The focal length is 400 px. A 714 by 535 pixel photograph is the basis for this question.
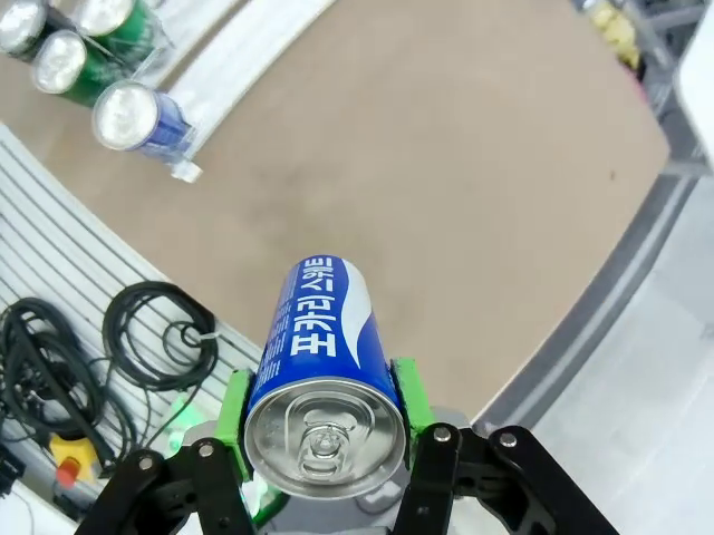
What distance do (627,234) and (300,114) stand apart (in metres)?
1.65

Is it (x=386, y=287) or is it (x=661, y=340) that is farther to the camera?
(x=661, y=340)

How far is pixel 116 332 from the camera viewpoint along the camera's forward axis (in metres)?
0.53

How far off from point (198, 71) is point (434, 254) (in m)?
0.32

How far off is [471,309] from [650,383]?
1.23 meters

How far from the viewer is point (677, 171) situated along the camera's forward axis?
2.348 ft

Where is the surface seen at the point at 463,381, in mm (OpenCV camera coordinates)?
(132, 132, 485)

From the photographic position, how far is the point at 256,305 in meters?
0.42

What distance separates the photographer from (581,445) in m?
1.27

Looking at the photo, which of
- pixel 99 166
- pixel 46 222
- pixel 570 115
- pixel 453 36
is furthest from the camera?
pixel 46 222

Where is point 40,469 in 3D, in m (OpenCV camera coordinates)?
(-0.618, 0.379, 0.551)

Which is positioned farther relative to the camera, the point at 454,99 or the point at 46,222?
the point at 46,222

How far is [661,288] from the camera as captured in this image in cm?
138.8

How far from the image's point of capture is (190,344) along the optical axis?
21.38 inches

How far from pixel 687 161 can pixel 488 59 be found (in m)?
0.65

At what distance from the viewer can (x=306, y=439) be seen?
112 millimetres

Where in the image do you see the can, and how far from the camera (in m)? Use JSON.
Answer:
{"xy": [321, 347], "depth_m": 0.122}

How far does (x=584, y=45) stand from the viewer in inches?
16.55
